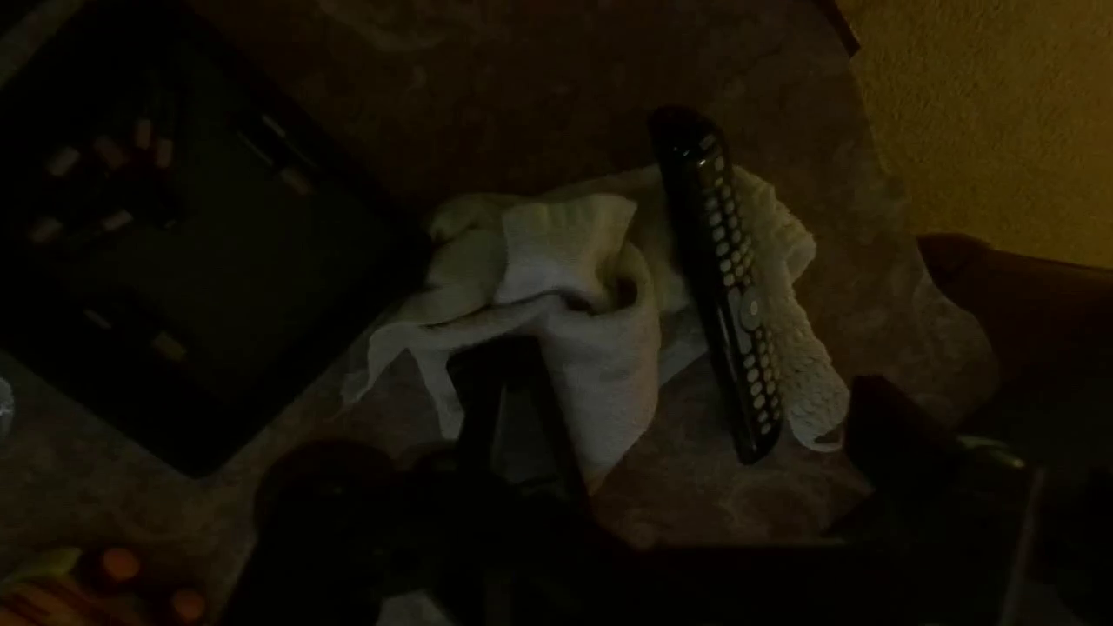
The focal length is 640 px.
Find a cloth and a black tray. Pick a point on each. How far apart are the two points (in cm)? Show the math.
Cloth: at (601, 366), depth ≈ 31.6 cm
Black tray: at (200, 448), depth ≈ 32.3 cm
Gap in the image plane ≈ 20.7 cm
Depth gap = 32.3 − 31.6 = 0.7 cm
Straight-line distance = √(gap in the image plane² + depth gap²) = √(20.7² + 0.7²) = 20.7 cm
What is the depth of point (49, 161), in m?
0.302
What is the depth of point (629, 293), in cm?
30.6
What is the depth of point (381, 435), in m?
0.376
